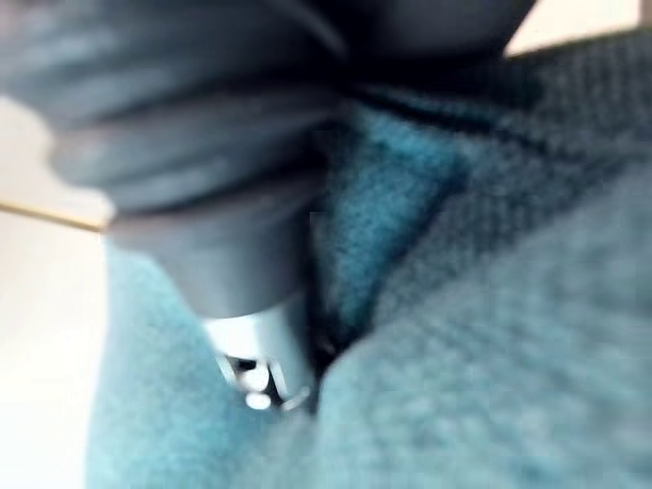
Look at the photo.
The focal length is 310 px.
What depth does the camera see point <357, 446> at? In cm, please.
Close to 7.9 centimeters.

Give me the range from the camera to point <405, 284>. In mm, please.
Maybe 94 millimeters.

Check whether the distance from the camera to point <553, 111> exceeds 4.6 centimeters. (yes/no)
Yes

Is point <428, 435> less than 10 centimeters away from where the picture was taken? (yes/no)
Yes

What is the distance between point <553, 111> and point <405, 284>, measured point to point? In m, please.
Around 0.060 meters, point to point.

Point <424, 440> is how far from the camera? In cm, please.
It's roughly 6.5 centimeters from the lens.

